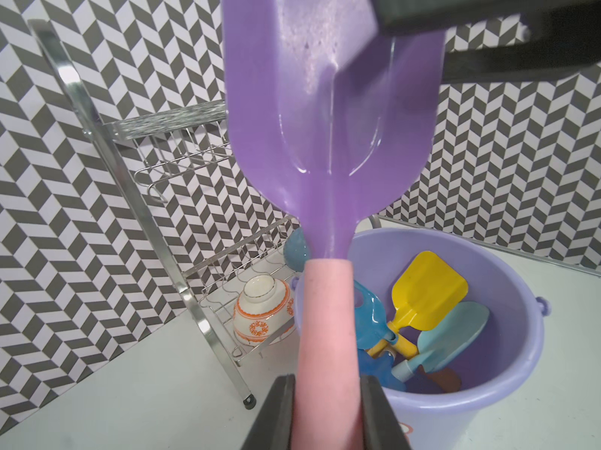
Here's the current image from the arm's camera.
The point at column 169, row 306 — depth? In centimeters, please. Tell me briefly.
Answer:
The point at column 169, row 306 sits about 54.2 cm away.
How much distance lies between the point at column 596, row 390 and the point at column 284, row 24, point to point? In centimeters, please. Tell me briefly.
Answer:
Best guess: 49.8 cm.
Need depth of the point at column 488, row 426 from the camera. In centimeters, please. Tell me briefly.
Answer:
Maybe 27.6 cm.
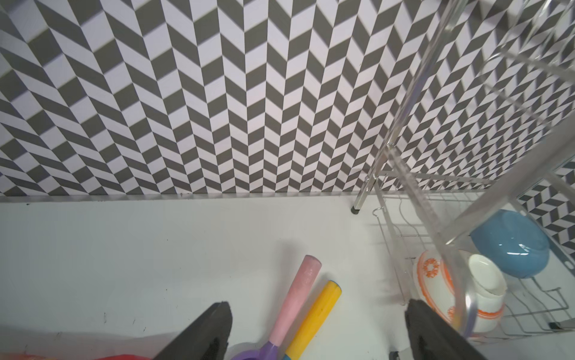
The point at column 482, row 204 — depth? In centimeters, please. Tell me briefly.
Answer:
The point at column 482, row 204 sits about 16.4 cm away.
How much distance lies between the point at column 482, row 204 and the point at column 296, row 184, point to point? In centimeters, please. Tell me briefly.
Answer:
Best guess: 30.8 cm.
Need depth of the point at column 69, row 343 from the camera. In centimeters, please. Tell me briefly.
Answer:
Maybe 22.1 cm.
